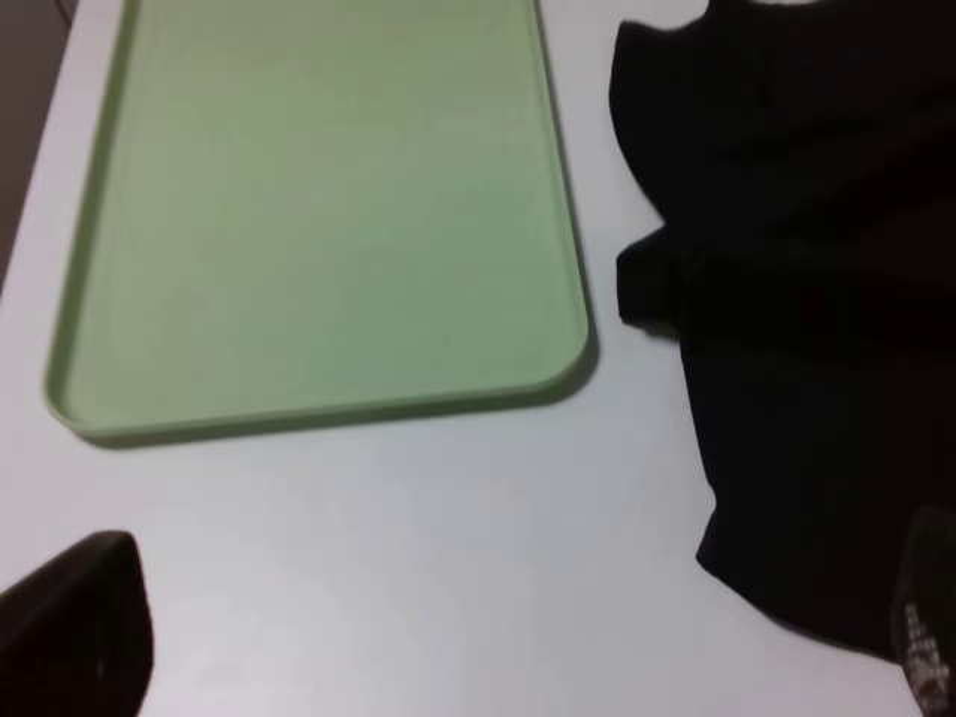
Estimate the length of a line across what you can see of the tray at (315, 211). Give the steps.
Physical size ≈ 27.3 cm
Edges: (79, 223), (572, 223)
Apparent size = 572 - 79 = 493 px
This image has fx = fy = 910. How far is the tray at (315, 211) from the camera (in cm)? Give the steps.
Depth = focal length * physical size / apparent size = 910 * 27.3 / 493 = 50.4 cm
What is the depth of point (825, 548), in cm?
38.3
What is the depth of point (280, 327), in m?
0.468
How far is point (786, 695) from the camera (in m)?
0.360
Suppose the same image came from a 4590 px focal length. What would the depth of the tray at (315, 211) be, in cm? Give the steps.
Depth = focal length * physical size / apparent size = 4590 * 27.3 / 493 = 254.2 cm
